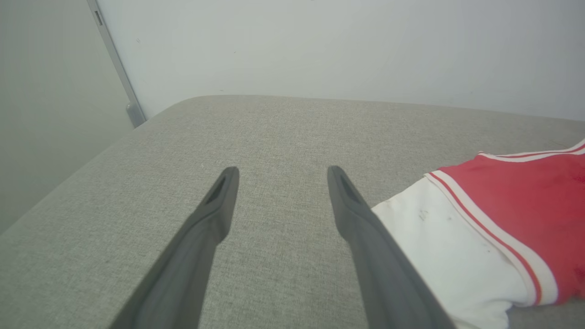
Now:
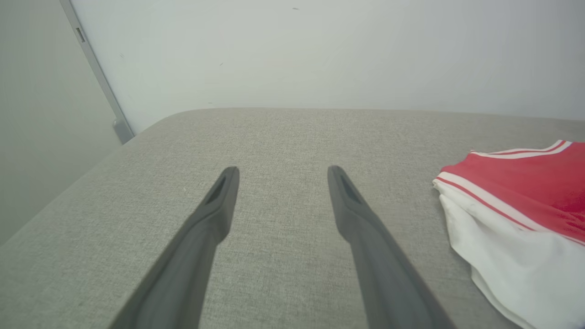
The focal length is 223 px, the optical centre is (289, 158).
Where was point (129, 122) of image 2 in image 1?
[142, 106]
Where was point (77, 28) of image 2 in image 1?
[96, 11]
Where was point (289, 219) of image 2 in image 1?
[301, 195]
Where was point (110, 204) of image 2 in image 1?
[132, 176]
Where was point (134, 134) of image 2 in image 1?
[146, 118]
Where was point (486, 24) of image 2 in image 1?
[500, 23]
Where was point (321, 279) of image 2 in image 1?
[330, 248]
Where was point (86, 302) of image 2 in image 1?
[112, 260]
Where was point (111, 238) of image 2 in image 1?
[134, 206]
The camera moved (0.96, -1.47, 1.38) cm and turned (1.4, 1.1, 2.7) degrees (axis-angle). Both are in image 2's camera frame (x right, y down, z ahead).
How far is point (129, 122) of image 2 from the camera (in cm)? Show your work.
In image 1: (142, 106)
Lens distortion: small
With the camera's turn undone = (142, 106) rotated by (-1.4, -1.1, -2.7) degrees = (134, 118)
Shift in x = 134 - 129 = 5 px, too small to triangulate
Estimated depth ~ 78.3 cm
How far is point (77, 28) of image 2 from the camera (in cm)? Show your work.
In image 1: (96, 11)
Lens distortion: too large to triangulate
Estimated depth ~ 58.1 cm
